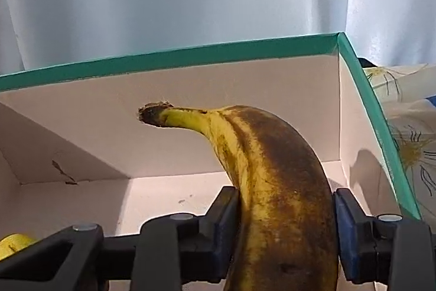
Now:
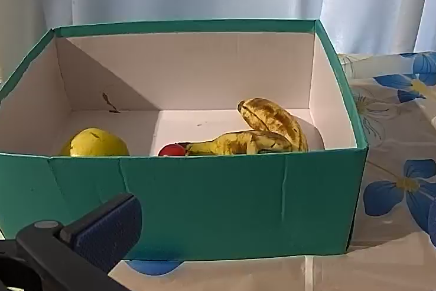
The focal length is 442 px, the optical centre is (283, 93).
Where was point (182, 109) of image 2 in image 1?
[158, 175]
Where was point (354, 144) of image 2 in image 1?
out of view
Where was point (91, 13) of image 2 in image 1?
[43, 47]
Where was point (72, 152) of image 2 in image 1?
out of view
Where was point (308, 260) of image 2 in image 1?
out of view
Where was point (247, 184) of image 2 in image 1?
out of view
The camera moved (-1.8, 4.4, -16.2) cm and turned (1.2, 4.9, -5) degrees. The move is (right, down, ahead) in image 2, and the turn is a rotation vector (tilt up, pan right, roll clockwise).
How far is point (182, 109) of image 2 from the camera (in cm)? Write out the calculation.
Same point in image 1: (158, 175)
Lens distortion: too large to triangulate
Depth ≈ 48.5 cm
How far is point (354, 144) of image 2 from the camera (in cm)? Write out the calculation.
Same point in image 1: out of view, so can't triangulate
Depth ≈ 31.0 cm
